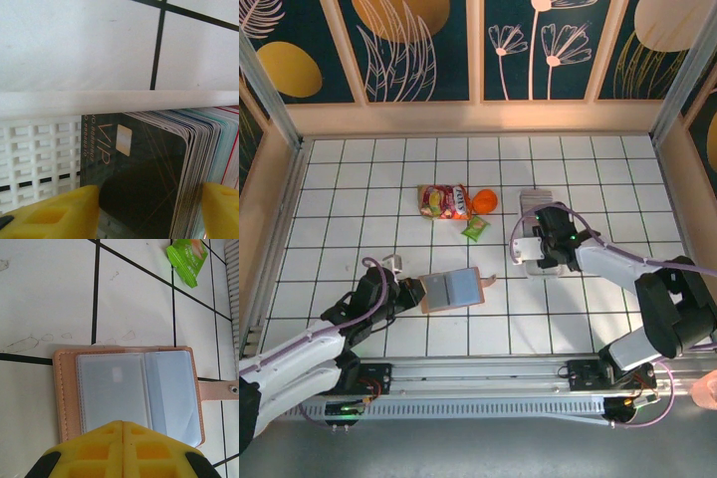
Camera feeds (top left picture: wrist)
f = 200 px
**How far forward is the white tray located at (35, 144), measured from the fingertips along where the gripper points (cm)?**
Approximately 1.5 centimeters.

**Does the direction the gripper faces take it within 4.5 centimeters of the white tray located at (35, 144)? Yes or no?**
No.

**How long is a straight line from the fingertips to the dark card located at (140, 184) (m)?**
0.019 meters in a straight line.

